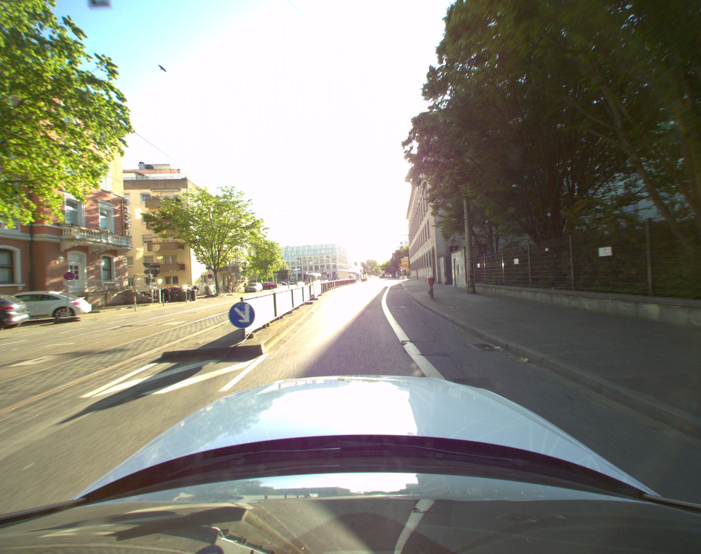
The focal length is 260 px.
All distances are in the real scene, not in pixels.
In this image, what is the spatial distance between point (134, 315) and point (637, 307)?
21.8 metres

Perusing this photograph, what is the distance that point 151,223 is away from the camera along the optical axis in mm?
28688

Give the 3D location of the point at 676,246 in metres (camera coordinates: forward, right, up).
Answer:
(6.47, 7.93, 0.71)

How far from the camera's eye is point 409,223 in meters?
77.5

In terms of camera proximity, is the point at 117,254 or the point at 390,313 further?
the point at 117,254

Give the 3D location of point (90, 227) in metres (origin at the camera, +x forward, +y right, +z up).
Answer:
(20.12, -20.32, 3.61)

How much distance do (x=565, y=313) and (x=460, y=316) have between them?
2.78 metres

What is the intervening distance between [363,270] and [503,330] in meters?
64.2

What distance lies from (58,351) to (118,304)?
707 inches

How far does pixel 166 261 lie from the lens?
3486 centimetres

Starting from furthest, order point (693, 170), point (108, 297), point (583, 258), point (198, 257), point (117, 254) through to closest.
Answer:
point (198, 257) → point (117, 254) → point (108, 297) → point (583, 258) → point (693, 170)

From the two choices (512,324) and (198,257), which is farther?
(198,257)

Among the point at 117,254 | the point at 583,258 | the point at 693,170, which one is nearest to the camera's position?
the point at 693,170

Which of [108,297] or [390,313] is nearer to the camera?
[390,313]

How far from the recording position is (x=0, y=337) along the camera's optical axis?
9.84 metres

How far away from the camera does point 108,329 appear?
9.44 meters

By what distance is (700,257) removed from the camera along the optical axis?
229 inches

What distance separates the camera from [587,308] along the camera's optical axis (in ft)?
25.5

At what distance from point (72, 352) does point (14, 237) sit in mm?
17263

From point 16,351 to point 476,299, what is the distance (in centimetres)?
1534

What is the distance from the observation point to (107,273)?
21.7 m

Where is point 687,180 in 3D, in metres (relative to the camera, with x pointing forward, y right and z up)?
(6.40, 8.10, 2.28)

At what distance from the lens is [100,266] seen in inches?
819
